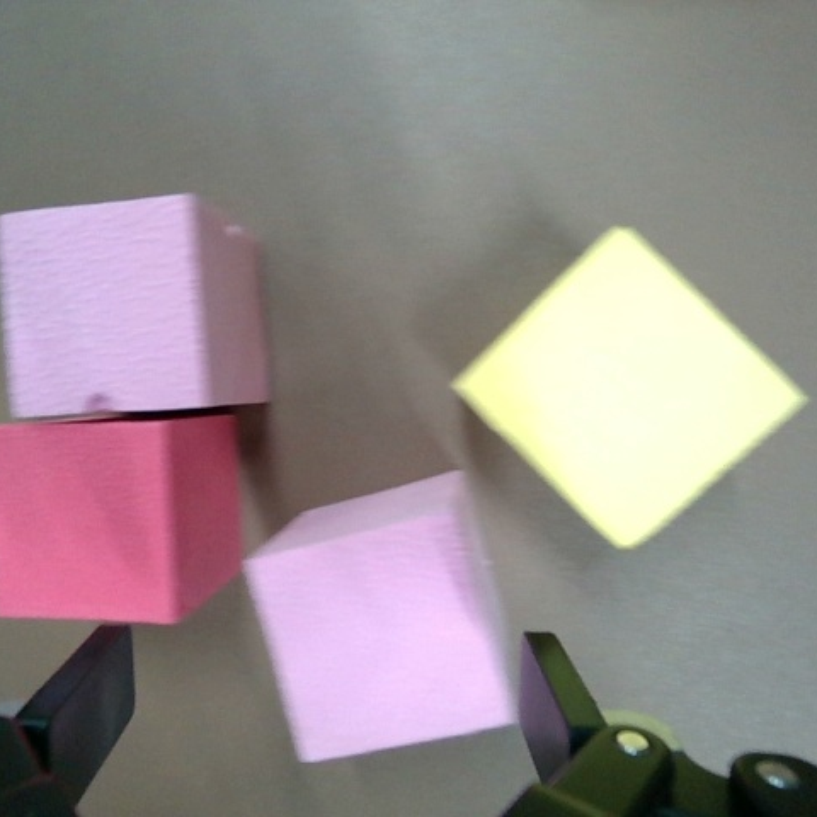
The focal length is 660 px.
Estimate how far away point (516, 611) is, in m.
0.235
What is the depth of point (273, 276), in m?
0.242
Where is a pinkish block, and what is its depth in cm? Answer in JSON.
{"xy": [113, 514], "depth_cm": 19.0}
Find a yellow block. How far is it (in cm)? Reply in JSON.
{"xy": [627, 390], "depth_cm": 16.8}
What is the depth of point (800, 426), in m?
0.217
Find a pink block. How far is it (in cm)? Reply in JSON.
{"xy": [131, 305], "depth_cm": 18.5}
